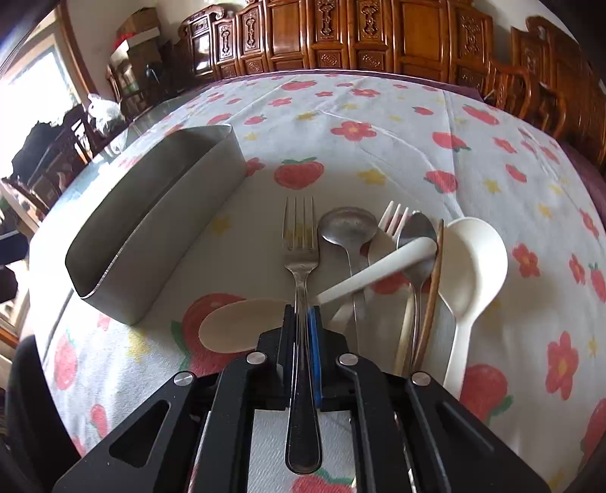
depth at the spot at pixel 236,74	111.6 cm
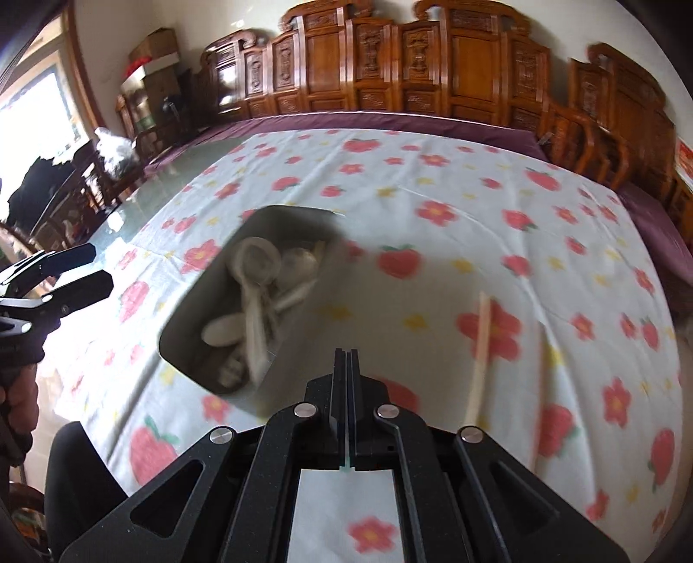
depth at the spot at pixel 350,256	29.6 cm
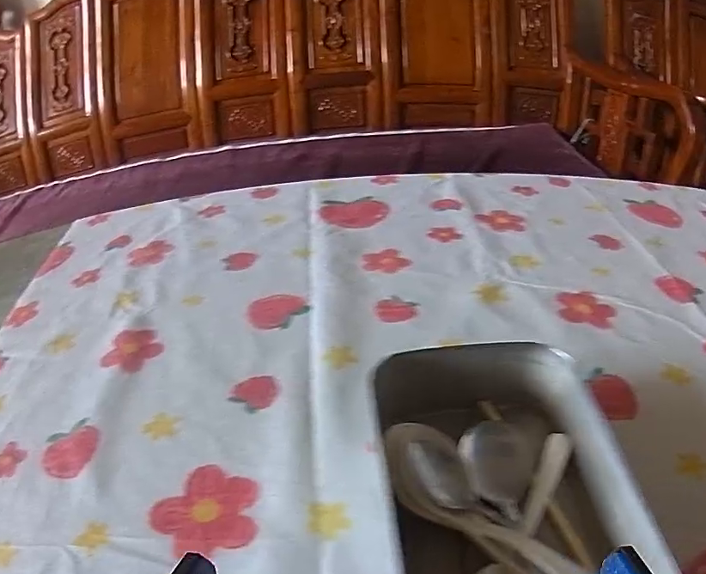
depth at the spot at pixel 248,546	25.7 cm
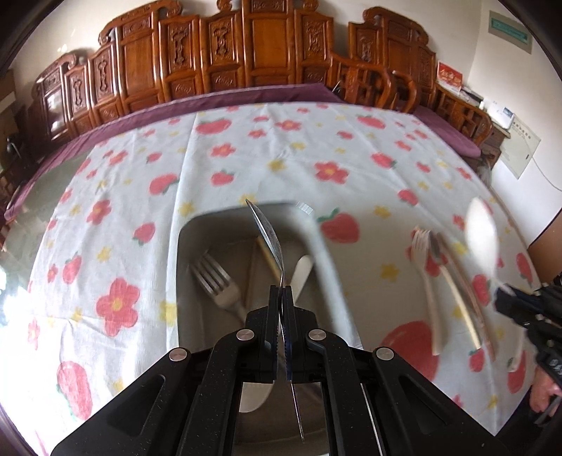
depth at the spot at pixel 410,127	47.4 cm
